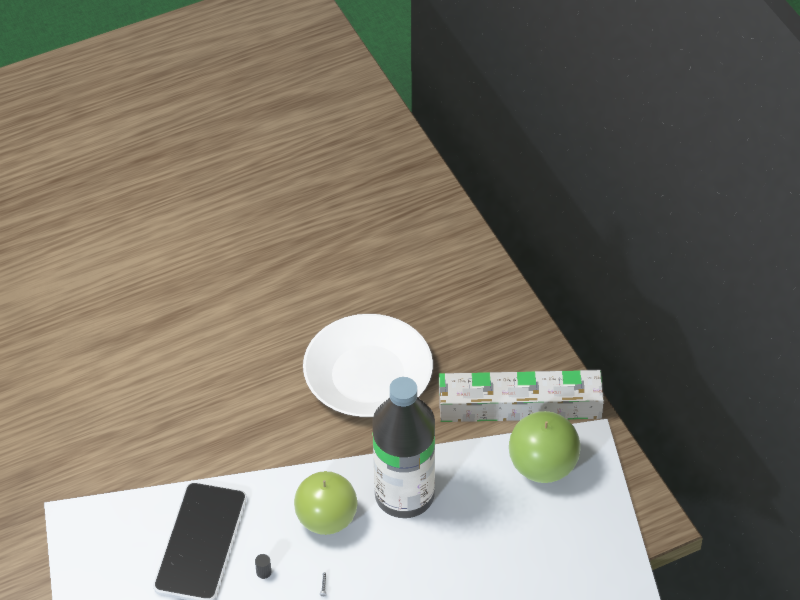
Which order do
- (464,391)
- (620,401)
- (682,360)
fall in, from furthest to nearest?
(620,401) → (682,360) → (464,391)

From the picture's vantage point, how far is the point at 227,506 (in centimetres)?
243.3

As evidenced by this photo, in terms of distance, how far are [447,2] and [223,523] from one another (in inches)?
37.51

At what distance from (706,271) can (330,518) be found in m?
0.55

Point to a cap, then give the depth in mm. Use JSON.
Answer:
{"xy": [263, 566], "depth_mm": 2362}

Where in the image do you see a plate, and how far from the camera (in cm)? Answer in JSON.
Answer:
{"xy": [364, 362], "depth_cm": 257.0}

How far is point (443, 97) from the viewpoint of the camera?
10.500ft

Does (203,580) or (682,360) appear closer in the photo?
(203,580)

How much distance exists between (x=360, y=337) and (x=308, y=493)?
27.3cm

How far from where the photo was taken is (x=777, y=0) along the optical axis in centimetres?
218.7

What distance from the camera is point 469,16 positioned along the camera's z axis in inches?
117.34

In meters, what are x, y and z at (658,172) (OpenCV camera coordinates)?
(0.309, -0.152, 2.578)

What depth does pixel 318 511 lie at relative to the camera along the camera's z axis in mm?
2371

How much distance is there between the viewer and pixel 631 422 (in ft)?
9.70

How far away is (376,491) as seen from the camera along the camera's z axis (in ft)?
7.96

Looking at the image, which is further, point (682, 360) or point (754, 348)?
point (682, 360)

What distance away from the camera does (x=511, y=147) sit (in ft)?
9.87

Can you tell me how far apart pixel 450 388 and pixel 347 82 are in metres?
0.56

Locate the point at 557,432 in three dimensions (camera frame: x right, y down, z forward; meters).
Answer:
(0.176, 0.148, 2.414)
